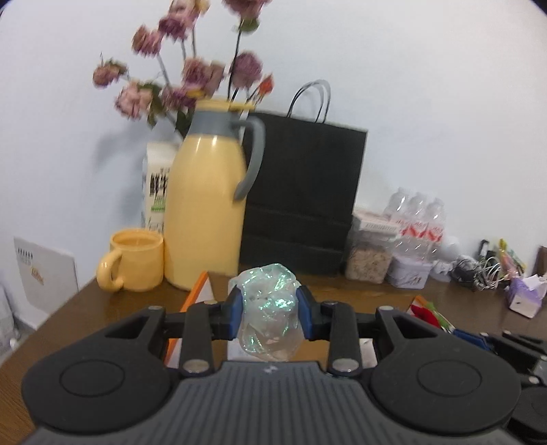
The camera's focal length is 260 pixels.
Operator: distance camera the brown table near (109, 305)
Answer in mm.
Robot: 317
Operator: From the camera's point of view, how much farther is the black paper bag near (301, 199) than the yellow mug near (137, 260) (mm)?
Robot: 168
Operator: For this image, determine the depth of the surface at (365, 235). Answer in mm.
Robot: 518
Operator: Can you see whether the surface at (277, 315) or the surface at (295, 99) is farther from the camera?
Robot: surface at (295, 99)
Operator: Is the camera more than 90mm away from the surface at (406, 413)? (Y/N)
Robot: N
